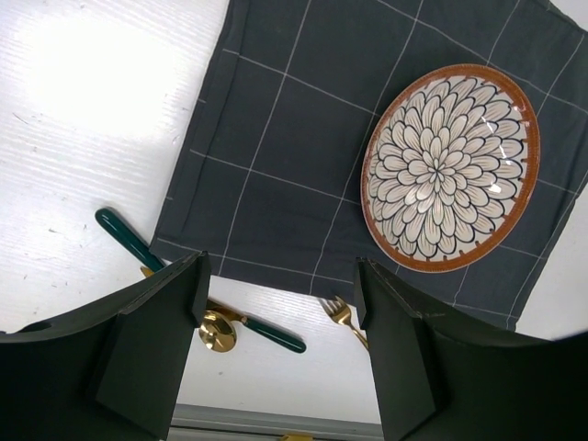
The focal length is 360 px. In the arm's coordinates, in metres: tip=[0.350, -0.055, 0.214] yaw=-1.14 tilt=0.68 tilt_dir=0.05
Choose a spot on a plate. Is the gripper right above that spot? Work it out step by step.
Plate: at (450, 172)
Spot straight below the gripper: (226, 188)
Gap right in the picture: about 0.236 m
Gap up in the picture: about 0.009 m
Picture right, in the arm's axes = (cos(yaw), sin(yaw)) = (cos(-1.14), sin(-1.14)) = (0.418, -0.909)
Picture up, in the arm's axes = (-sin(yaw), cos(yaw)) = (0.909, 0.418)
Move = gap right * picture right + gap up * picture up = 0.236 * (0.418, -0.909) + 0.009 * (0.909, 0.418) = (0.107, -0.211) m
Goal = tip + move = (0.350, -0.055) + (0.107, -0.211) = (0.457, -0.266) m
Distance to move = sqrt(0.107^2 + (-0.211)^2) = 0.237 m
Lined up (within 0.02 m)? 0.237 >= 0.02, so no
